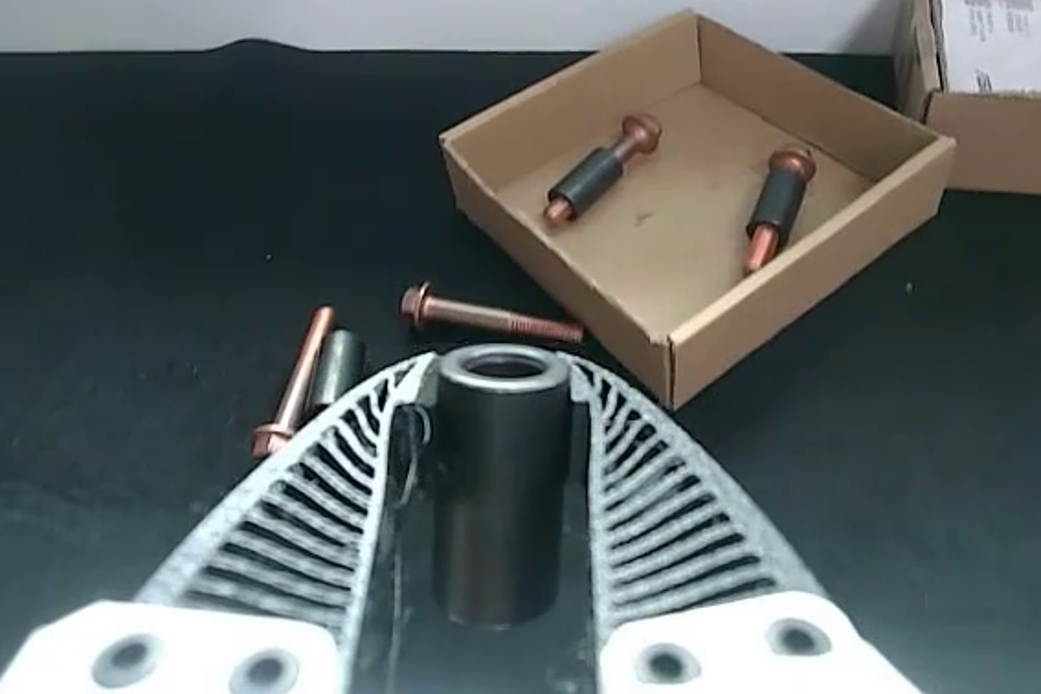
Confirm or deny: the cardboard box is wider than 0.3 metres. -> no
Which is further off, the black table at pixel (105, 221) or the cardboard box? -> black table
